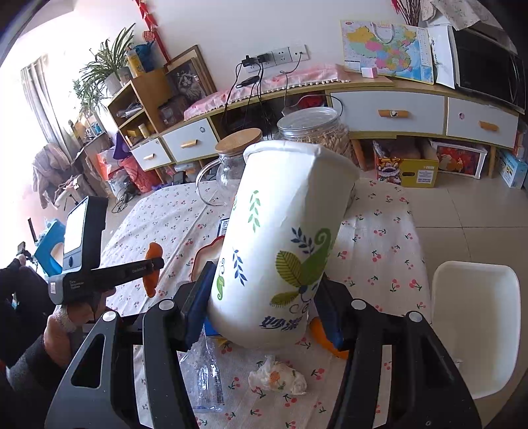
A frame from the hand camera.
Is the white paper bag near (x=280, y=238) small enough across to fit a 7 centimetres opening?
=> Yep
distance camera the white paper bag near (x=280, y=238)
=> 2.9 inches
